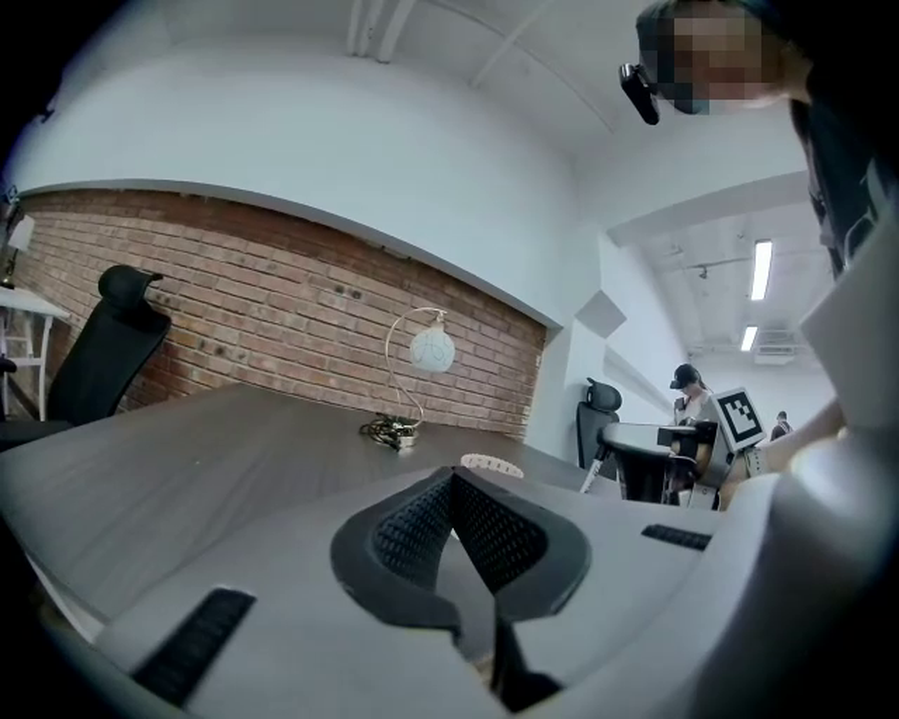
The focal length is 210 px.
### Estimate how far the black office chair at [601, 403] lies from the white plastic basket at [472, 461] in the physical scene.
110.1 centimetres

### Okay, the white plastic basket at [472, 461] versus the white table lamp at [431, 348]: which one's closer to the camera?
The white plastic basket

